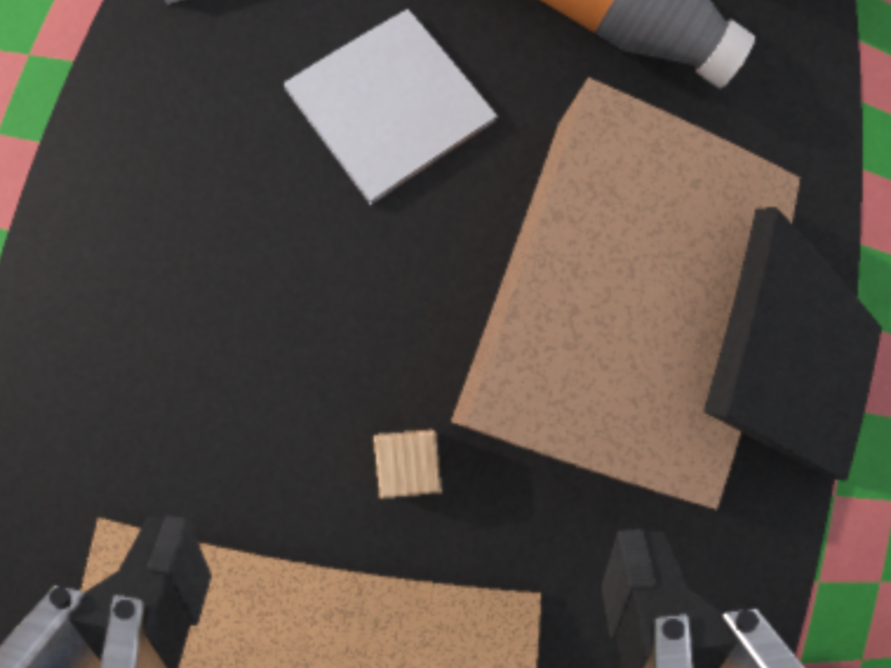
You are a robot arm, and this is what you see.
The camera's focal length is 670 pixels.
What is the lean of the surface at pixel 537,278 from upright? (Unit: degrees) 90
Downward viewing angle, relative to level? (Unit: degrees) 82
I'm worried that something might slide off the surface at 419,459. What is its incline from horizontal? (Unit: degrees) 0
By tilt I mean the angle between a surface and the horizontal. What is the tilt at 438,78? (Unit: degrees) 0
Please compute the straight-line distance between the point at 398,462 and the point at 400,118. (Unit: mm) 138
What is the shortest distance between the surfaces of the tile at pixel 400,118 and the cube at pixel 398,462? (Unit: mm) 92
